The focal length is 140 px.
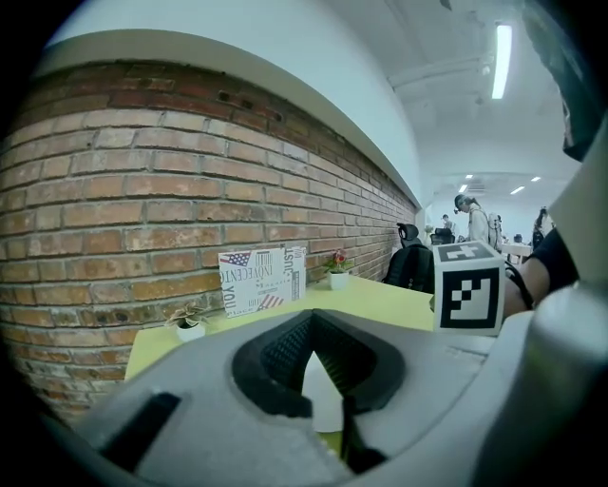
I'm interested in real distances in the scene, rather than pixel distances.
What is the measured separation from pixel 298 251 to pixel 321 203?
0.824 ft

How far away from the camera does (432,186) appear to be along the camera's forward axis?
2.434 metres

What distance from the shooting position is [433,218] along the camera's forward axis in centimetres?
270.7

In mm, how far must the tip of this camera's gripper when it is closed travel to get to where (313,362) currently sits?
181

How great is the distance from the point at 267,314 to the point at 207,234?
26.1 cm

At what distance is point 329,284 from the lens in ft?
1.868

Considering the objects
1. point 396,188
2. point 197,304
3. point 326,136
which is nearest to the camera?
point 197,304

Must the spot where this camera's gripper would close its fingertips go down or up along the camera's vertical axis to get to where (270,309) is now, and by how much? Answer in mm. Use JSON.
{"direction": "down", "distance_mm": 145}

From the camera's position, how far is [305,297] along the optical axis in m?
0.469

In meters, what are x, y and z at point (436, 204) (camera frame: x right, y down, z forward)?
(2.997, -0.871, 2.644)

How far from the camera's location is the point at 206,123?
0.877ft

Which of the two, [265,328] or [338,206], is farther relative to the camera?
[338,206]

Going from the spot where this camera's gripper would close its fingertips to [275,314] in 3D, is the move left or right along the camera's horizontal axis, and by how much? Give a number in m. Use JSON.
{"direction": "left", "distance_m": 0.099}

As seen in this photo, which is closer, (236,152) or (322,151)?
(236,152)

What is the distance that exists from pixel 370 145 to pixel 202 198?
2.572ft

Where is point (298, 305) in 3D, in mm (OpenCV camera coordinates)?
(-30, 197, 414)

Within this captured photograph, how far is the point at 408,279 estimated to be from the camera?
29.31 inches

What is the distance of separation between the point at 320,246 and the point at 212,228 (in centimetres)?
40.6

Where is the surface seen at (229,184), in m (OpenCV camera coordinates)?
(-0.210, -0.152, 0.339)

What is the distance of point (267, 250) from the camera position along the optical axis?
0.378 metres

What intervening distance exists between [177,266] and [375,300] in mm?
574

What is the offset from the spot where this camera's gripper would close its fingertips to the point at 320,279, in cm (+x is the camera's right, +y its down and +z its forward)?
(4.5, 11.2, 50.0)

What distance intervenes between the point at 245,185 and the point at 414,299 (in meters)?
0.649

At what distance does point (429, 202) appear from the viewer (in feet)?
8.173

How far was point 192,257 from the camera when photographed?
0.290 m

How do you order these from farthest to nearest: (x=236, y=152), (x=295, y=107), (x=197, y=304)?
(x=295, y=107)
(x=236, y=152)
(x=197, y=304)
